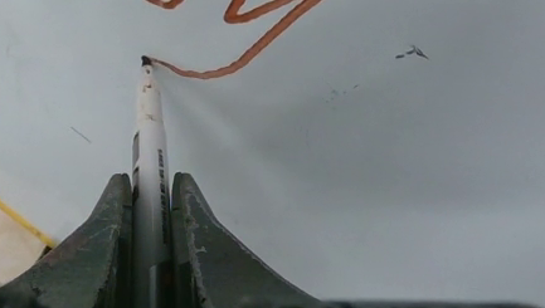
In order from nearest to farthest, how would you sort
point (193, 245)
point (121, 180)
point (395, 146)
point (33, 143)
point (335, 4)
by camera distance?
point (193, 245)
point (121, 180)
point (335, 4)
point (395, 146)
point (33, 143)

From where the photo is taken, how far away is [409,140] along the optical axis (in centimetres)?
17.8

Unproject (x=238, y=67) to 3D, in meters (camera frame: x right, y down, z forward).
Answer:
(-0.012, -0.029, 0.179)

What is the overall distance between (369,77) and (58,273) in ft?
0.380

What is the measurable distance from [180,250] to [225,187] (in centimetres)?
12.9

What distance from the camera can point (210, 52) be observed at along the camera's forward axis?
0.176 meters

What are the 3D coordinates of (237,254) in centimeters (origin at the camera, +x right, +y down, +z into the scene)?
(-0.6, 1.6, 9.1)

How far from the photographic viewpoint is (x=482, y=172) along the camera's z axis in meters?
0.177

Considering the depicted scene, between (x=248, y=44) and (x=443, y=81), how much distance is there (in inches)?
2.25

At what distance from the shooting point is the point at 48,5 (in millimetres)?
182

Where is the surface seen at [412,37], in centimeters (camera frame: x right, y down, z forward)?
(3.7, -3.2, 15.6)

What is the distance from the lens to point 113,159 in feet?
0.753

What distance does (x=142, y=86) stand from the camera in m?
0.177

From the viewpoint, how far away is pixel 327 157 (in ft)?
0.636

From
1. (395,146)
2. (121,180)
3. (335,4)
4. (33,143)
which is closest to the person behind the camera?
(121,180)

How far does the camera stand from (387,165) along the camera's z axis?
0.614ft

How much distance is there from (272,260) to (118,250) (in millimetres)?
156

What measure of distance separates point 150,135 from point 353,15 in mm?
66

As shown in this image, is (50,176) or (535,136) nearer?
(535,136)

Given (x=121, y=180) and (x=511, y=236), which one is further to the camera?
(x=511, y=236)

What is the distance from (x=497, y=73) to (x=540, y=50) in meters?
0.012

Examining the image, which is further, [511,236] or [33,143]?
[33,143]

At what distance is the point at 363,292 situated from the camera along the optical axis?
0.231 meters
